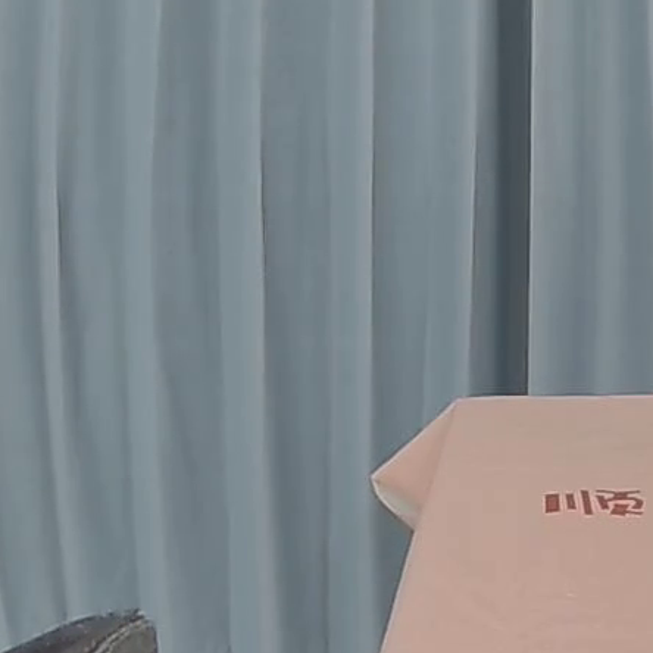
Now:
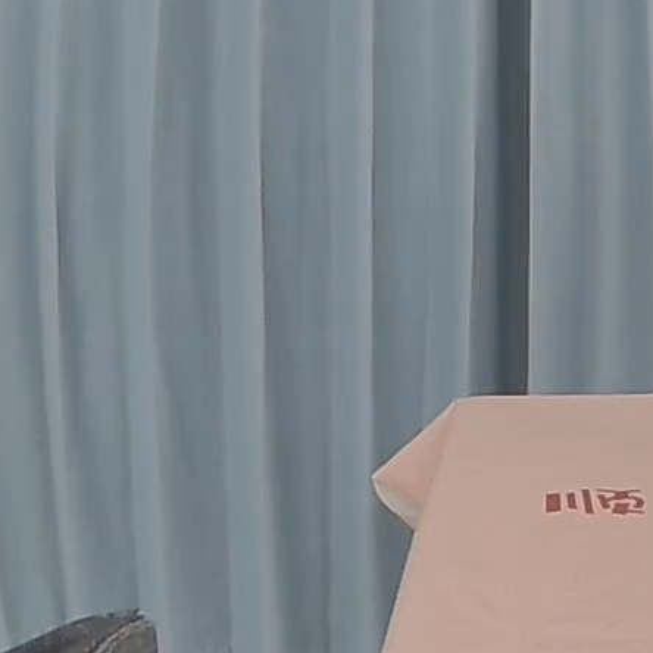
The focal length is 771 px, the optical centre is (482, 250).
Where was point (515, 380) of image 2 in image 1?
[514, 380]
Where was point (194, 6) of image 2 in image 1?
[195, 6]
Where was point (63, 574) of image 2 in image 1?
[64, 573]
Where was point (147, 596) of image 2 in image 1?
[147, 595]
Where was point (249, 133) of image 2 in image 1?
[249, 132]
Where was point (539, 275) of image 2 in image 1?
[538, 276]
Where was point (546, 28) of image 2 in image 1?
[546, 29]
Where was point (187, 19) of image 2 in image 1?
[188, 19]
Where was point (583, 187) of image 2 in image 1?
[583, 188]
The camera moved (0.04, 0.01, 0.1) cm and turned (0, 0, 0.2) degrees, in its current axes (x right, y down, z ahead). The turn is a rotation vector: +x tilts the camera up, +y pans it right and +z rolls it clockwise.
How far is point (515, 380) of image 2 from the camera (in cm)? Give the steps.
Same point in image 1: (514, 380)
Lens distortion: small
Corrected for the turn = (514, 380) rotated by (0, 0, -0.2) degrees = (514, 380)
Disparity in x = 514 - 515 = -1 px, too small to triangulate
Estimated depth: about 128.0 cm
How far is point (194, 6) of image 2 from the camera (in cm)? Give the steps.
Same point in image 1: (195, 6)
Lens distortion: too large to triangulate
Estimated depth: about 130.5 cm
